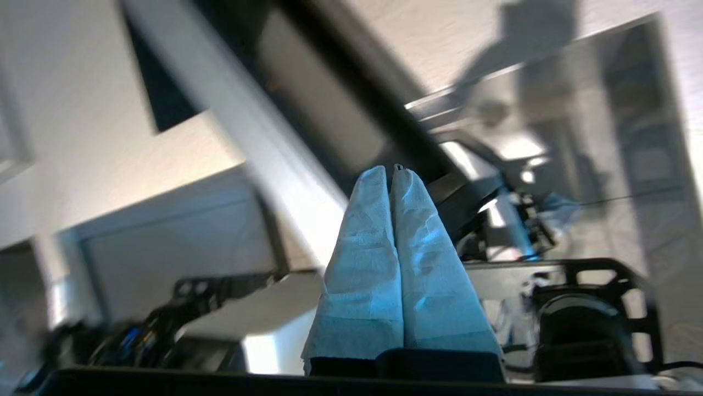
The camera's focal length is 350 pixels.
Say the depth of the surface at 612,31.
I'd say 32.8 centimetres.
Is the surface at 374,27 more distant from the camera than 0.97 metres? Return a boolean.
false
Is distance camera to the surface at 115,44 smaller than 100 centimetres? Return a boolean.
true
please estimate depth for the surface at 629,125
Around 35.5 centimetres.
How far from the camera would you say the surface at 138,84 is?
The surface at 138,84 sits about 59.8 centimetres away.
